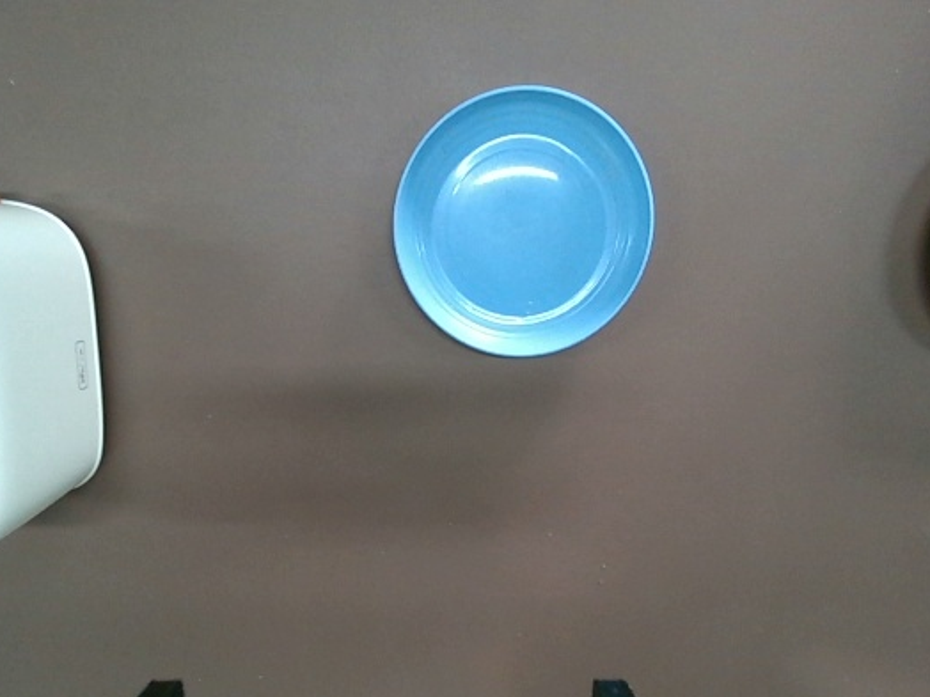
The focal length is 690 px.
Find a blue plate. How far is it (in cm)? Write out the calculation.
Pixel: (524, 222)
Edge pixels: (523, 86), (523, 357)
Size in the image = 357 − 86 = 271 px
Real size ≈ 20.0 cm
Depth = focal length × real size / size in the image = 690 × 20.0 / 271 = 50.9 cm
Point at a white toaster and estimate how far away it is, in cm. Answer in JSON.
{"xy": [15, 355], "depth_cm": 43.8}
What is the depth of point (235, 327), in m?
0.563
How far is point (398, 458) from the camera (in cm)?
60.1
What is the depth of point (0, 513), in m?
0.443
